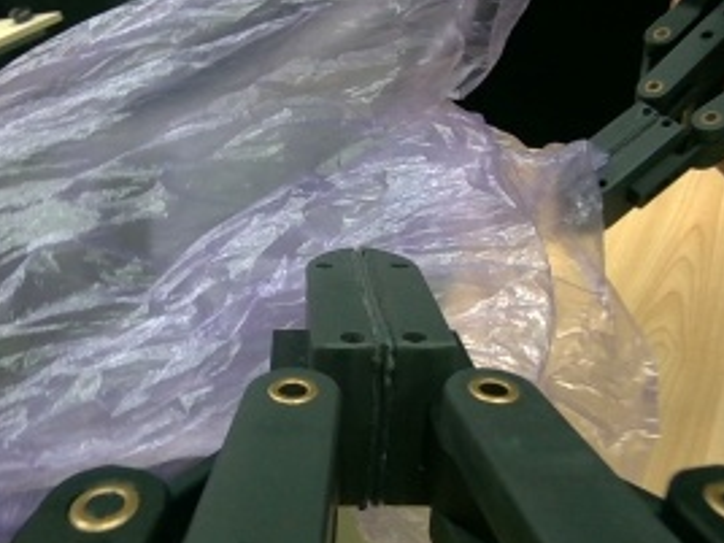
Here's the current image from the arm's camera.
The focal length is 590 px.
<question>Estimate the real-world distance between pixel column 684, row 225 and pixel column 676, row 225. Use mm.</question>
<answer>5 mm</answer>
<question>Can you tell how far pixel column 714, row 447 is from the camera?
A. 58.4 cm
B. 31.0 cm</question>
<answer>B</answer>
